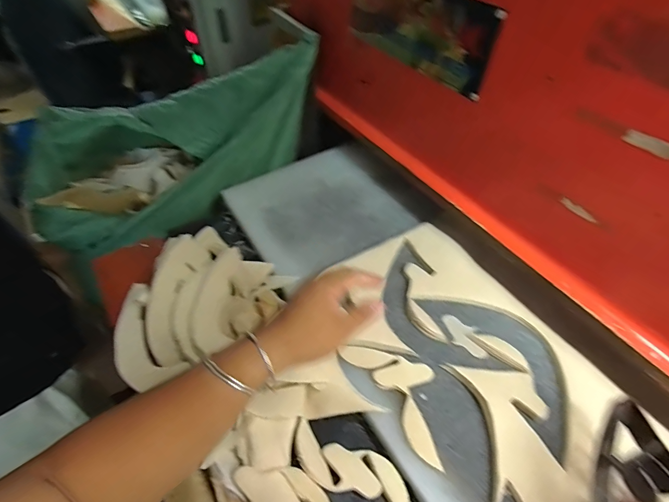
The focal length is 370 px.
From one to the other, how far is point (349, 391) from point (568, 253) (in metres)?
0.456

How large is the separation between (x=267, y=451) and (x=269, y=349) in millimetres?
177

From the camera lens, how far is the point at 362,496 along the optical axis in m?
0.420

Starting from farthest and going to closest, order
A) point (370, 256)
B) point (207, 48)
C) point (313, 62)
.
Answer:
1. point (207, 48)
2. point (313, 62)
3. point (370, 256)

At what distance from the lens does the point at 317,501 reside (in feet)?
1.337

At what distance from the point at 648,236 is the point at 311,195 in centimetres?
52.8

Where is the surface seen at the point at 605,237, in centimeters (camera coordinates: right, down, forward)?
(42.6, -2.2, 59.6)

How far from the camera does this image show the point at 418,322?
0.522m

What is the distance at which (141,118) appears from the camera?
0.725 metres

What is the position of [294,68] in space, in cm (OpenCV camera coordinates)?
(-7.5, -33.6, 68.3)

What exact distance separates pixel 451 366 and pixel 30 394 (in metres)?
0.740

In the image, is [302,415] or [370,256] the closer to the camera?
[302,415]

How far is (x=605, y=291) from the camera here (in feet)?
2.011

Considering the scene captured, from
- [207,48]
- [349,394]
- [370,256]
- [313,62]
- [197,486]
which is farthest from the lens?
[207,48]

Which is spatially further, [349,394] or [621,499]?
[349,394]

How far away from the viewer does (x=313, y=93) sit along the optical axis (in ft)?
2.291

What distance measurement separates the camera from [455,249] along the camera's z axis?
1.922ft

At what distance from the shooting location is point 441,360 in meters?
0.491

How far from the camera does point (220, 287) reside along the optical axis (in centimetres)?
53.6

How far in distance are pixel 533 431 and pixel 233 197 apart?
59.2cm

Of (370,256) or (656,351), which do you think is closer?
(656,351)

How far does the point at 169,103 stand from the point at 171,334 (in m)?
0.490

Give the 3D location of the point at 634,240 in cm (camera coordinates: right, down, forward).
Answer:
(45.1, -1.5, 57.0)
